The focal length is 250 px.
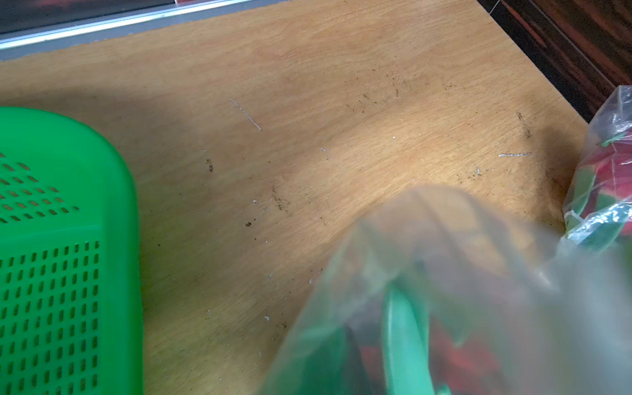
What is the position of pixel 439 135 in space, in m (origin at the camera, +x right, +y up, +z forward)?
(0.159, 0.075, 0.319)

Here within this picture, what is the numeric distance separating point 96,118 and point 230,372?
0.250m

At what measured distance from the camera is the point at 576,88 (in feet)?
1.353

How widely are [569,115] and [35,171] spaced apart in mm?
620

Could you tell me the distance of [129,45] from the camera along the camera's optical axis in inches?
11.38

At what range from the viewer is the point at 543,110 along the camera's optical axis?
37.1 cm

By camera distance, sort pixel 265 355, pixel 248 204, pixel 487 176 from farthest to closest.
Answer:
pixel 487 176
pixel 248 204
pixel 265 355

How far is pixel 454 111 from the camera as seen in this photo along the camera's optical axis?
1.110ft

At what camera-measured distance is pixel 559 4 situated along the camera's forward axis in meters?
0.389

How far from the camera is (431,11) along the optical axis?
16.03 inches

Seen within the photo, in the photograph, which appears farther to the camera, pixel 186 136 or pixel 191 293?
pixel 186 136

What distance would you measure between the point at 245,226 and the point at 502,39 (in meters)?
0.503

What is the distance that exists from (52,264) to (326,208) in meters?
0.223

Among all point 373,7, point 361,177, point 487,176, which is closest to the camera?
point 361,177

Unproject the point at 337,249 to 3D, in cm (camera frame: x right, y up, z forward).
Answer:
(2.2, -4.7, 24.8)

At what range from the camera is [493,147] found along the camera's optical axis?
32.8 cm

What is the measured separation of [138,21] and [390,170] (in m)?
0.335

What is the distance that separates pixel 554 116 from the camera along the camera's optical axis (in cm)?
37.2

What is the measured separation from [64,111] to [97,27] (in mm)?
107

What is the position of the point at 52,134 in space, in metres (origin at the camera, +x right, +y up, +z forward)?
(-0.144, 0.032, 0.146)

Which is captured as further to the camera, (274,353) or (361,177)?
(361,177)

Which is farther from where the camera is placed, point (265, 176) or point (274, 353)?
point (265, 176)

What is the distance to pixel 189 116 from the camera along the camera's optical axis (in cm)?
27.1
